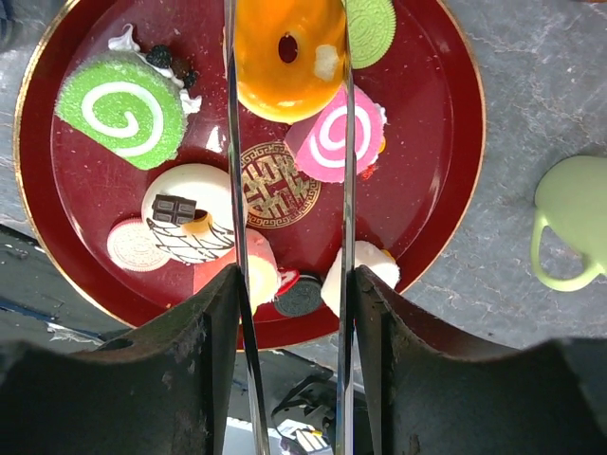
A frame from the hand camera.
Question: What depth does the camera see the point at (x=525, y=110) at? Tell me briefly.
Answer: About 29 centimetres.

Question: Depth to the point at (x=82, y=336), please. Tell me briefly.
Answer: About 30 centimetres from the camera.

Question: Say the depth of the point at (x=138, y=144). Tell me briefly.
Answer: Close to 20 centimetres.

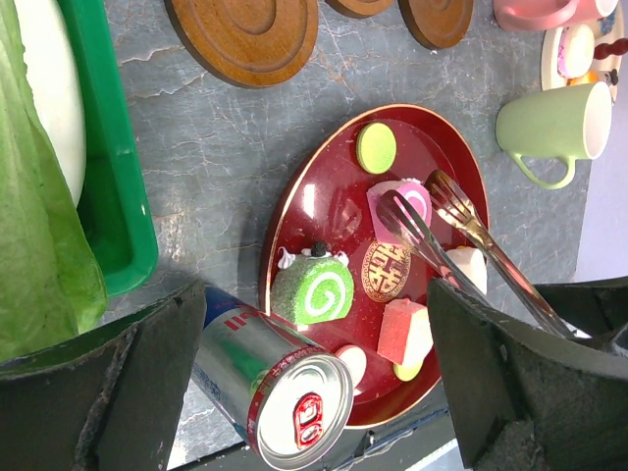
Question: What depth does the camera see the point at (x=450, y=454) at? Tell me briefly.
Answer: About 52 centimetres.

Question: Depth to the point at (x=334, y=106), please. Tell me briefly.
Answer: About 32 centimetres from the camera.

Question: Say the depth of the point at (x=235, y=204). Tell me briefly.
Answer: Close to 27 centimetres.

